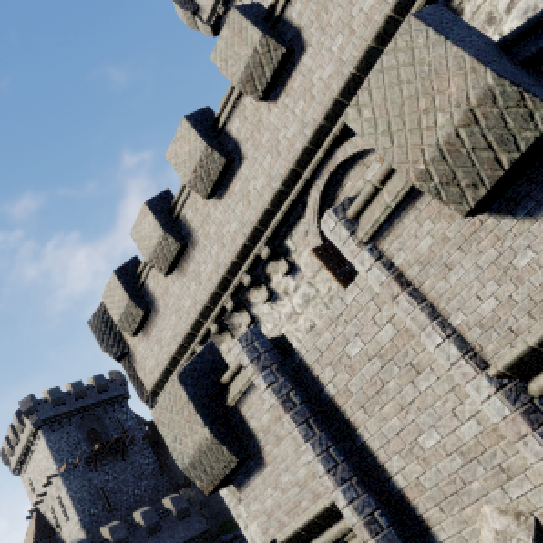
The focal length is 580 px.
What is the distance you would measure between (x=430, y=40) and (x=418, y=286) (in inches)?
113

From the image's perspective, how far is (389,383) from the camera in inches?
341

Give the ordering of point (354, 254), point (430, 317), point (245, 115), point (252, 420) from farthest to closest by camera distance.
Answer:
point (245, 115) > point (252, 420) > point (354, 254) > point (430, 317)

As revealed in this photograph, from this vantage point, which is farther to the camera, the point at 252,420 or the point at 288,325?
the point at 288,325

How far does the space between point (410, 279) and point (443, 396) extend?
163 centimetres

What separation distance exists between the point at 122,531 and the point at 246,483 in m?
40.0

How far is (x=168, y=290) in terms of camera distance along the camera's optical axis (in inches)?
672

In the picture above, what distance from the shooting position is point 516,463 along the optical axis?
25.2 ft

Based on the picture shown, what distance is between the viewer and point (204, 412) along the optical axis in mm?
10287

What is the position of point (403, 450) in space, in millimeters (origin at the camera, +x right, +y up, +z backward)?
(1704, -2427, -8695)

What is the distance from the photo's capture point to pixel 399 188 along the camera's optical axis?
7.39 metres

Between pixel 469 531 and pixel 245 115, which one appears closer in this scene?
pixel 469 531

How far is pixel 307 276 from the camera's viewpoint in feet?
45.6

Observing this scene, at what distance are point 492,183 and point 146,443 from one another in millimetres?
57261

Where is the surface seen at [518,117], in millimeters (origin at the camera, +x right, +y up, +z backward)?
(2277, 1494, -6039)

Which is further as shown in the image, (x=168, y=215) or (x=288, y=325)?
(x=168, y=215)

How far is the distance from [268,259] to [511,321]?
7.84m

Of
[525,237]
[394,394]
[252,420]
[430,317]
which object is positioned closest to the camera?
[525,237]

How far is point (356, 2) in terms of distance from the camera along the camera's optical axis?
11.5 metres

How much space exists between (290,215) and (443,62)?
7.81m

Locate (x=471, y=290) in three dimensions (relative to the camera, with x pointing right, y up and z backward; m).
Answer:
(2.16, -0.18, -7.19)

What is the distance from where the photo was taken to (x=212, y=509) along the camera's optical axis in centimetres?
5316

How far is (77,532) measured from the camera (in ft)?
166
